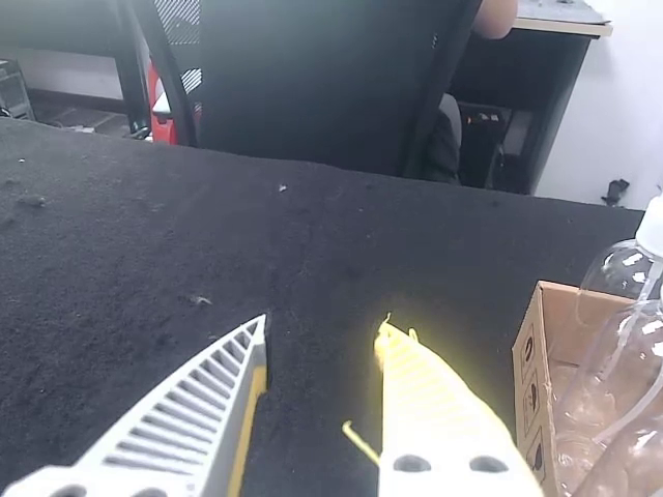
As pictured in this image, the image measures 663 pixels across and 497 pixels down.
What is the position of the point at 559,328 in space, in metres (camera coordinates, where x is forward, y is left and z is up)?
(0.258, -0.131, -0.047)

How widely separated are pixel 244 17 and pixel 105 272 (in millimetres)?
399

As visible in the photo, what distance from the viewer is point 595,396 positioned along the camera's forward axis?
0.220 meters

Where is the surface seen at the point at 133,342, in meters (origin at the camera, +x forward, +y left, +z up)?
(0.268, 0.105, -0.057)

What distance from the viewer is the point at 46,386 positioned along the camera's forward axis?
0.241 m

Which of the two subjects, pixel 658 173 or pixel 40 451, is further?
pixel 658 173

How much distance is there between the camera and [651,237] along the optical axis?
18.7 cm

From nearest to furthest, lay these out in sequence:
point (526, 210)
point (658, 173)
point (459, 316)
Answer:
point (459, 316) < point (526, 210) < point (658, 173)

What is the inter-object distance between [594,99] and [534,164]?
25.7 cm

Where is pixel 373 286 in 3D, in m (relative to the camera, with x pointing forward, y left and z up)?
(0.321, -0.037, -0.030)

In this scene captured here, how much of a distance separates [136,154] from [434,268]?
30.1cm

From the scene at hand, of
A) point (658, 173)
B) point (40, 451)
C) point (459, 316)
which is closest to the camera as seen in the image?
point (40, 451)

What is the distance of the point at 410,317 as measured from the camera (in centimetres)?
30.0

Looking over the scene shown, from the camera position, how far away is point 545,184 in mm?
1621

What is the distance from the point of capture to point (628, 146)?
1.400 m

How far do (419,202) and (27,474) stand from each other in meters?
0.331

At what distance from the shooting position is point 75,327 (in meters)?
0.274

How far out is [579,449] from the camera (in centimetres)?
22.5

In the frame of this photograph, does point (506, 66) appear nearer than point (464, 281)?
No

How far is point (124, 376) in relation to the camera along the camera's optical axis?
249mm

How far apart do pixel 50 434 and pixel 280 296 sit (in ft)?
0.470

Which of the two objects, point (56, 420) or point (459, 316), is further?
point (459, 316)

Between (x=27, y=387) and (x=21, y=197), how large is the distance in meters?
0.203
